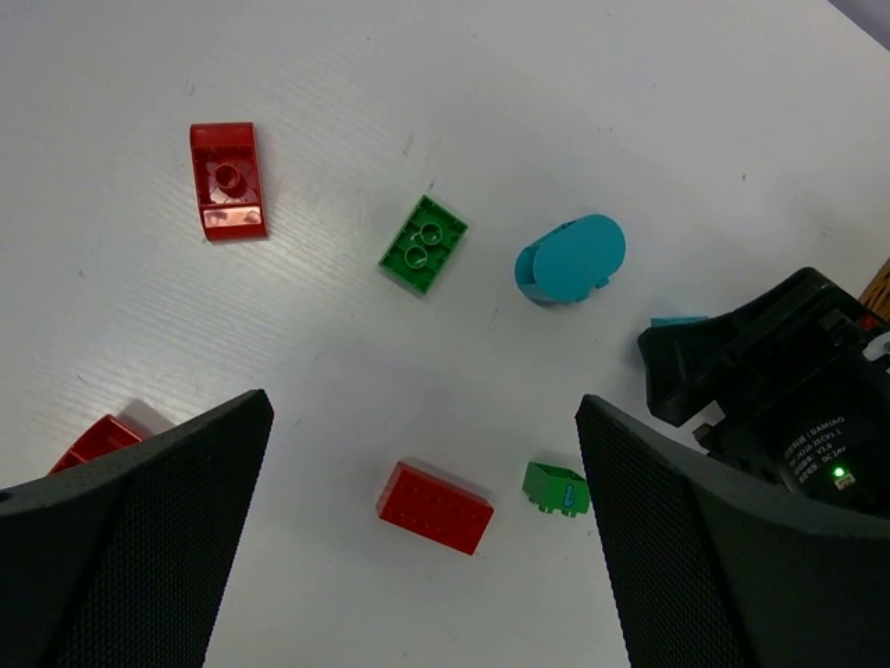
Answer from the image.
Question: If the red sloped brick at pixel <225, 181> swapped spots with whatever lies at the centre of the frame, would the centre item head left or right?
Answer: Left

Question: If the red sloped brick at pixel <225, 181> and the green square brick at pixel <423, 245> are sorted by x with reverse=False, which ends up last, the green square brick at pixel <423, 245> or the red sloped brick at pixel <225, 181>?
Answer: The green square brick

Question: To open up the sideways distance to the small green brick at pixel <556, 489>, should the arm shift left or right as seen by the wrist camera?
Answer: Left

